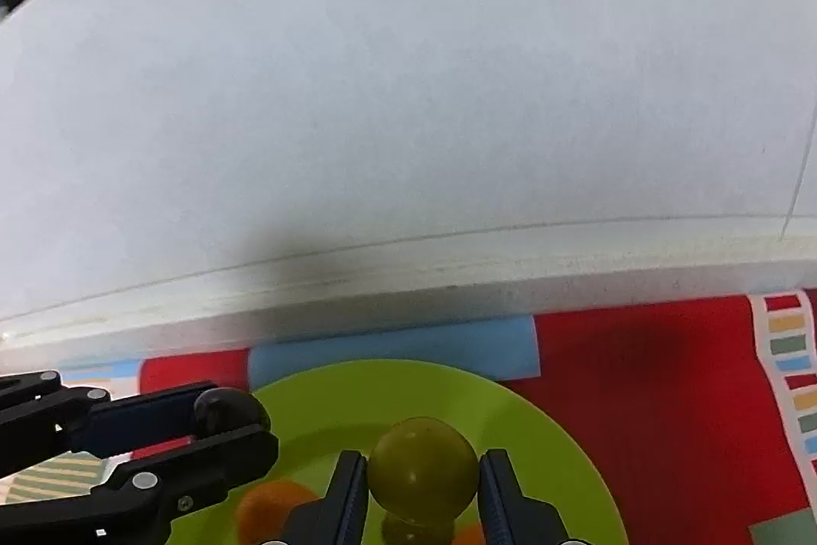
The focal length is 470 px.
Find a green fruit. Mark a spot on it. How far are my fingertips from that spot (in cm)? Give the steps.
Where the fingertips would meet: at (426, 466), depth ≈ 12.9 cm
Green fruit: at (421, 468), depth ≈ 10.8 cm
Ahead = object depth - fingertip depth = 10.8 - 12.9 = -2.1 cm
Right of the fingertips ≈ -0.1 cm
Down from the fingertips ≈ -0.6 cm
Distance = √(ahead² + right² + down²) = √((-2.1)² + (-0.1)² + (-0.6)²) = 2.2 cm
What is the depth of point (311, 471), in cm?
21.2
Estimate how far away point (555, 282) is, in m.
0.224
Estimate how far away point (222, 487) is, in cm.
12.1
